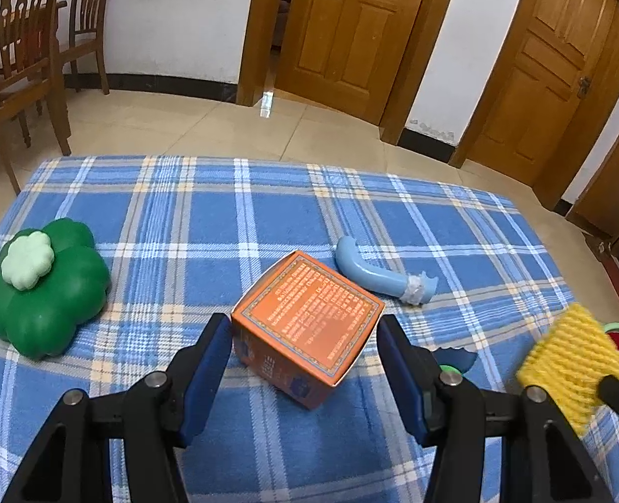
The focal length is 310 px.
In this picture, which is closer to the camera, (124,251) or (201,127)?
(124,251)

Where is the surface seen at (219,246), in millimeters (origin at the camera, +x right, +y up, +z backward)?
(-60, 3, -199)

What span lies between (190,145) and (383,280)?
1331mm

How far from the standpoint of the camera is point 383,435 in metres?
0.136

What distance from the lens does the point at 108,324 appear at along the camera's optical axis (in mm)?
143

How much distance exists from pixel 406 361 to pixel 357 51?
76.45 inches

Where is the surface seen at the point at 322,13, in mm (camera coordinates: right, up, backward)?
(85, 1455, -1455)

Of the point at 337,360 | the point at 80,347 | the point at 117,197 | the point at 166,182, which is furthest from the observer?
the point at 166,182

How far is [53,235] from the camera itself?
0.453 feet

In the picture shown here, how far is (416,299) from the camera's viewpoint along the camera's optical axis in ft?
0.617

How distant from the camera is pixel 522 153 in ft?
5.693

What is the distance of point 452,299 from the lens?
0.685ft

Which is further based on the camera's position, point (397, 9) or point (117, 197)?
point (397, 9)

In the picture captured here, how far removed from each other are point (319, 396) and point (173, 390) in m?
0.061

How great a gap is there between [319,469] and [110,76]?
2346 mm

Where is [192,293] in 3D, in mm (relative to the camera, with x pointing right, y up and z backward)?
(-69, -25, -171)

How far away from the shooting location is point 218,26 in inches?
50.87

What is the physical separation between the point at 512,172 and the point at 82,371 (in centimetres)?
246.2

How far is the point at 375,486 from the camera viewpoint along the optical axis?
116 millimetres

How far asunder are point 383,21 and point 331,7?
0.333 meters

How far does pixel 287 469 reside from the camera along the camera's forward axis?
4.60 inches

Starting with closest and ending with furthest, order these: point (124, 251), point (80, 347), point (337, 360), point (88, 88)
point (337, 360), point (80, 347), point (124, 251), point (88, 88)

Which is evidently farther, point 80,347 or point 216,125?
point 216,125
